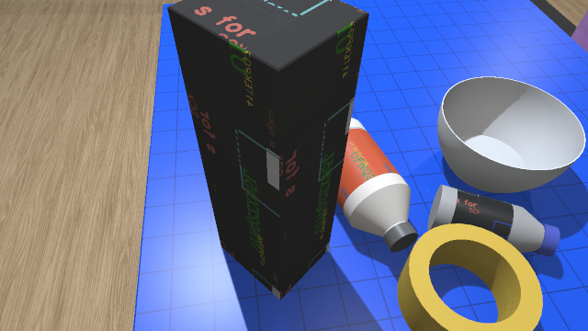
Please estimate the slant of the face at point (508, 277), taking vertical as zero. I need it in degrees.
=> Approx. 0 deg
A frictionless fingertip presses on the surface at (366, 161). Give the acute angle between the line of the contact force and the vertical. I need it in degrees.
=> Approx. 5 deg
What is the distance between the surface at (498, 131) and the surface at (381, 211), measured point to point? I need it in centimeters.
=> Approx. 24.0 centimeters
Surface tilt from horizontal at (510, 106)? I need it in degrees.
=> Approx. 73 deg
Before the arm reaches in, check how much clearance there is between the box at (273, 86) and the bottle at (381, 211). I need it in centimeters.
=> Approx. 2.5 centimeters
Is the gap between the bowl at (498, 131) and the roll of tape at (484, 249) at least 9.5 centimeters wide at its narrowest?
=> No
